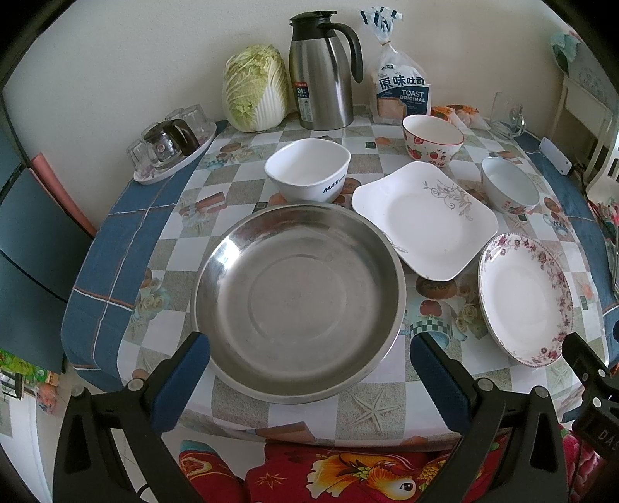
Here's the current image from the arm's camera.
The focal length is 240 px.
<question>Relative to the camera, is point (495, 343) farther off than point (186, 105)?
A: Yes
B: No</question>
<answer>B</answer>
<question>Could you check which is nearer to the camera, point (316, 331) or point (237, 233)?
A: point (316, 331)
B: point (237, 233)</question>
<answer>A</answer>
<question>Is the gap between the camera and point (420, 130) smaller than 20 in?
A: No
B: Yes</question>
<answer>B</answer>
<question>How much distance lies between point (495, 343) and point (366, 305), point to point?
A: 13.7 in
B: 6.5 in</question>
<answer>B</answer>
